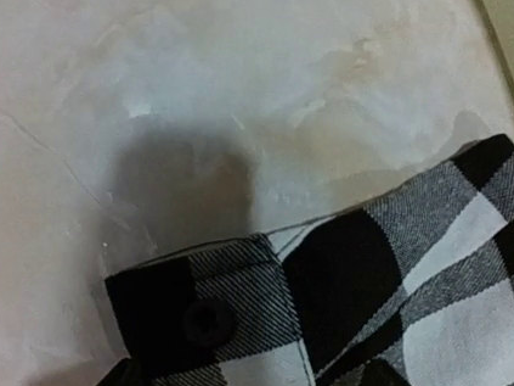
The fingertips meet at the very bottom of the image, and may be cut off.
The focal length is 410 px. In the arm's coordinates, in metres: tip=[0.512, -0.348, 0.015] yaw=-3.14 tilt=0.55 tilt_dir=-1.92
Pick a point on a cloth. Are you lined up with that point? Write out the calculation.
Cloth: pixel (469, 278)
Where the gripper would land: (253, 382)
Error right in the image ≈ 0.062 m
Error up in the image ≈ 0.022 m
Image right, in the arm's axes = (cos(yaw), sin(yaw)) = (cos(-3.14), sin(-3.14)) = (-1.000, -0.002)
Image up, in the arm's axes = (-sin(yaw), cos(yaw)) = (0.002, -1.000)
Move = error right × image right + error up × image up = 0.062 × (-1.000, -0.002) + 0.022 × (0.002, -1.000) = (-0.062, -0.022) m
New position = tip + move = (0.512, -0.348) + (-0.062, -0.022) = (0.450, -0.370) m
Distance to move = √((-0.062)² + (-0.022)²) = 0.066 m
Lined up (within 0.02 m)? 0.066 ≥ 0.02, so no
